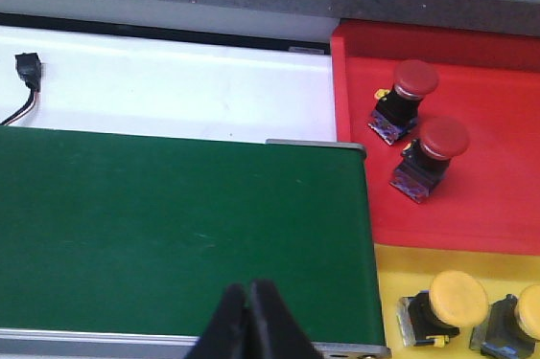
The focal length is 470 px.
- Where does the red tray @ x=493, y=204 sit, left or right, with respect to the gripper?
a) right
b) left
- a
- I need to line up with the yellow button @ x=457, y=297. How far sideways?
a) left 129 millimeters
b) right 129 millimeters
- b
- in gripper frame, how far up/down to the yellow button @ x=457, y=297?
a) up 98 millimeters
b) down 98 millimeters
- b
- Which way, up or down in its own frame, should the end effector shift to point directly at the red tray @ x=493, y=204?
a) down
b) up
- a
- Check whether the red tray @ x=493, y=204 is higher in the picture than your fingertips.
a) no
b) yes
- b
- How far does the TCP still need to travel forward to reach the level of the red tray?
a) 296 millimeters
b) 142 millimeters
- a
